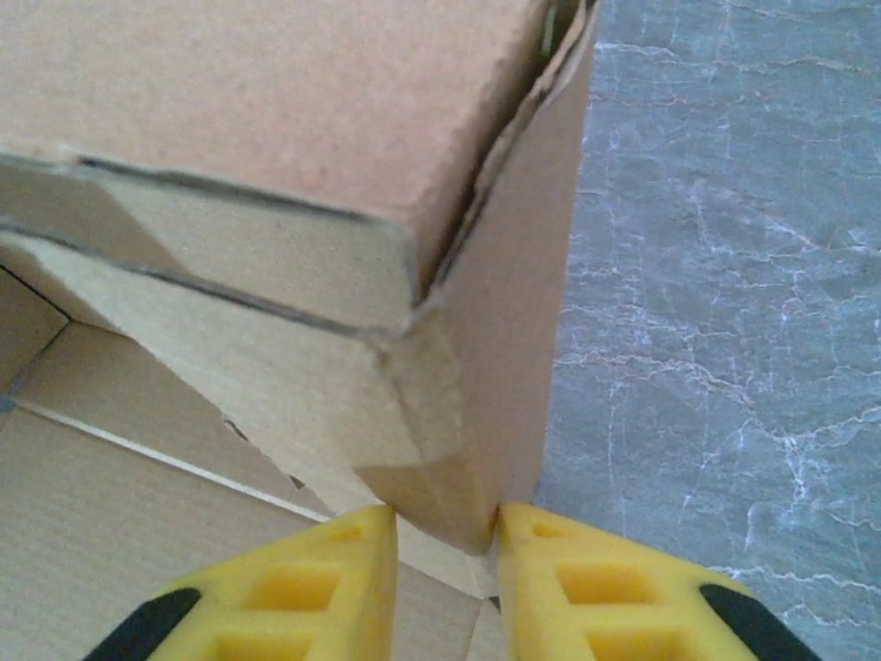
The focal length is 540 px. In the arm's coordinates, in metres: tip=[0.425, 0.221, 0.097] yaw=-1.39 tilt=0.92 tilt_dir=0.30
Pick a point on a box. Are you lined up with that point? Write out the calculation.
Box: at (285, 226)
Going straight down, the gripper lands at: (448, 528)
Offset right in the picture: about -0.005 m
Offset up in the picture: about 0.018 m
Picture right, in the arm's axes = (cos(yaw), sin(yaw)) = (cos(-1.39), sin(-1.39)) = (0.180, -0.984)
Picture up, in the arm's axes = (-sin(yaw), cos(yaw)) = (0.984, 0.180)
Move = offset right * picture right + offset up * picture up = -0.005 * (0.180, -0.984) + 0.018 * (0.984, 0.180) = (0.017, 0.008) m
New position = tip + move = (0.425, 0.221) + (0.017, 0.008) = (0.442, 0.229) m
Length of the move = sqrt(0.017^2 + 0.008^2) = 0.019 m
Lined up (within 0.02 m)? 0.019 < 0.02, so yes
